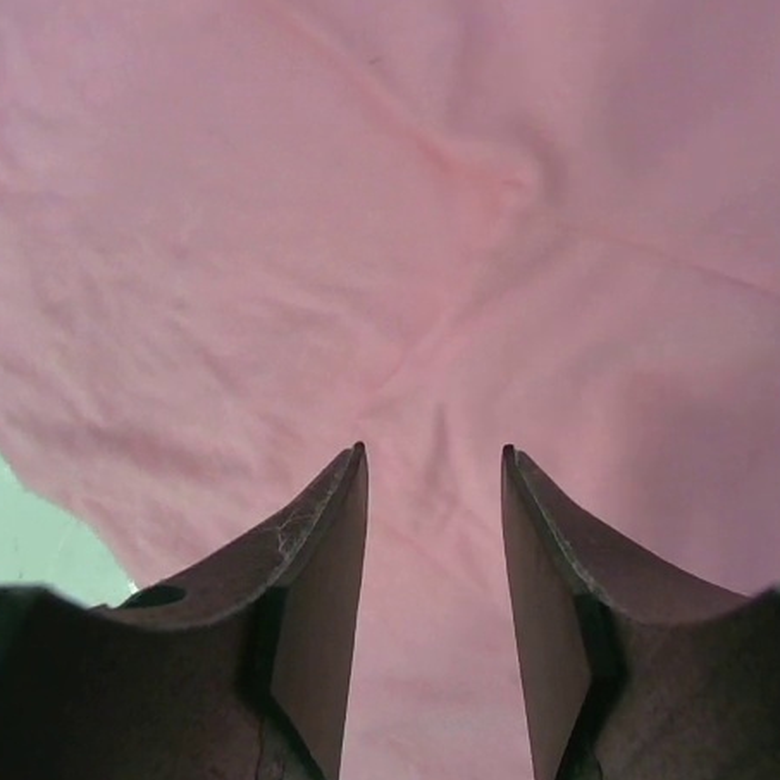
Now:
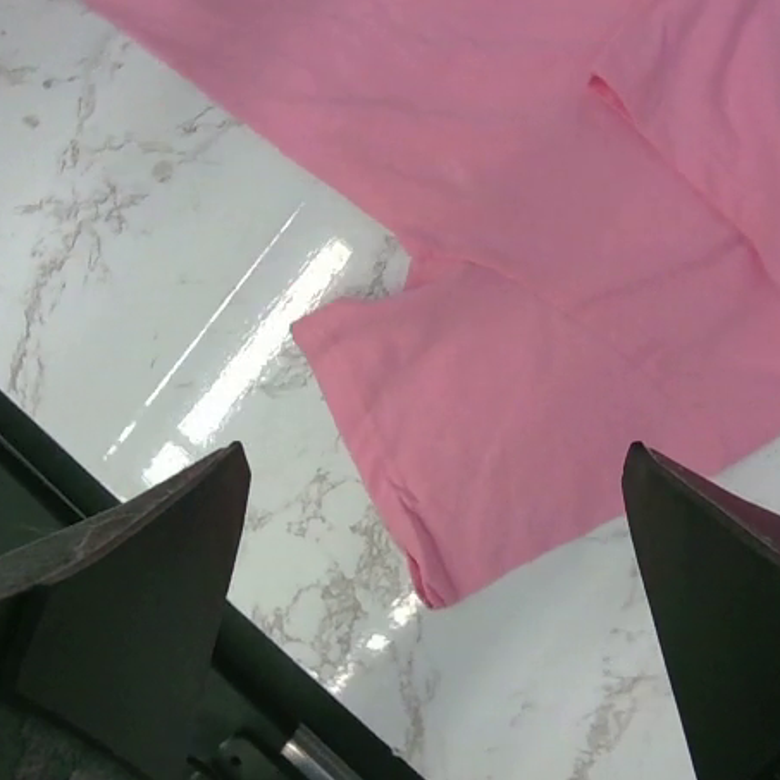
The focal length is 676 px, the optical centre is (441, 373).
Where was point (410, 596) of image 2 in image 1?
out of view
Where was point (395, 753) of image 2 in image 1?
out of view
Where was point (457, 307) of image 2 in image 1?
hidden
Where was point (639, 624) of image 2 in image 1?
out of view
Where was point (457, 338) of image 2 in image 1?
hidden
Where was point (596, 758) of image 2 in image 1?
out of view
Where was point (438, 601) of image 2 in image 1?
out of view
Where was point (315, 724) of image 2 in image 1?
out of view
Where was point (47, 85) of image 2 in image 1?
out of view
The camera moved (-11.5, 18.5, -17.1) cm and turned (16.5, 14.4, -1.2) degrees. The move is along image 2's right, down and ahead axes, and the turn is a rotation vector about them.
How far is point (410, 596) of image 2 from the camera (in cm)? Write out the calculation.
In image 1: out of view, so can't triangulate
Depth by eye ≈ 38.3 cm
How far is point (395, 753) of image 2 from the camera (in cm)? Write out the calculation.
In image 1: out of view, so can't triangulate
Depth by eye ≈ 38.2 cm
